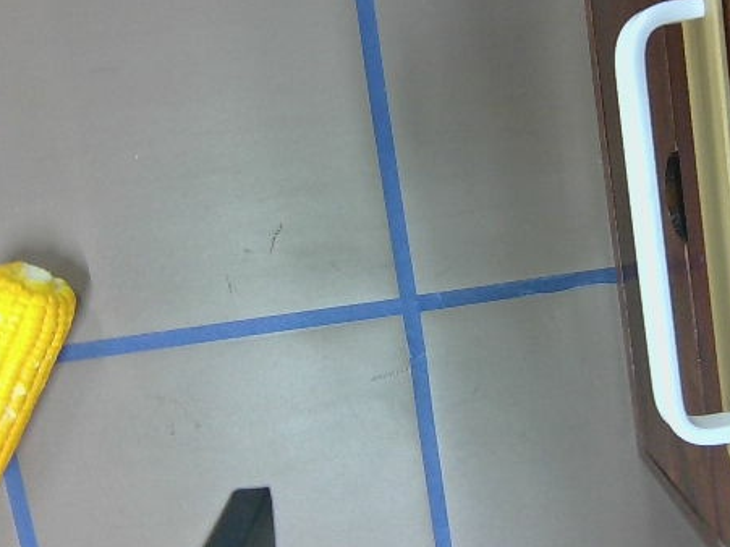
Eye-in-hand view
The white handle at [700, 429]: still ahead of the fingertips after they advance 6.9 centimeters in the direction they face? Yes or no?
yes
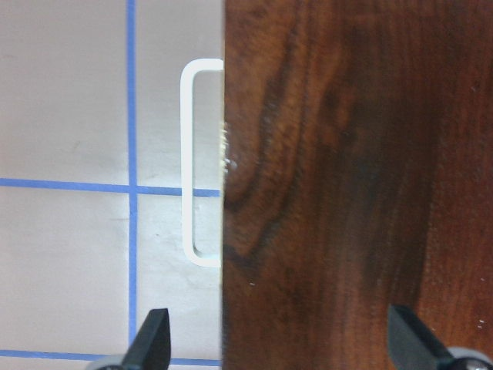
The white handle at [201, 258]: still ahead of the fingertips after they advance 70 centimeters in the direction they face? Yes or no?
no
